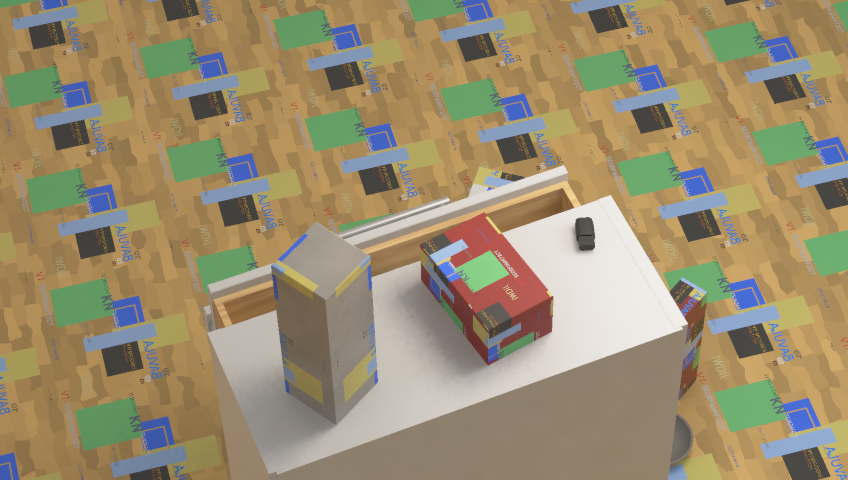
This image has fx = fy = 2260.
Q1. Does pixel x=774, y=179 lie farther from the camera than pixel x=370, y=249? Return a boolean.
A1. True

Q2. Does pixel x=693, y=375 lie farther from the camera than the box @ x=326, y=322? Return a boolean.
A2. True

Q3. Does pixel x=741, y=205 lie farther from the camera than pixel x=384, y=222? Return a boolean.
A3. True

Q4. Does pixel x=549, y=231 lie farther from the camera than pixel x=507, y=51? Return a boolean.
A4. False

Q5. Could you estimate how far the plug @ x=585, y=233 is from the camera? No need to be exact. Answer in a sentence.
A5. The z-distance from the camera to the plug @ x=585, y=233 is 2.4 m.

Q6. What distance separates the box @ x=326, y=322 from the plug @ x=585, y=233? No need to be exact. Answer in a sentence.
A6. Taking depth into account, the box @ x=326, y=322 and the plug @ x=585, y=233 are 0.4 m apart.

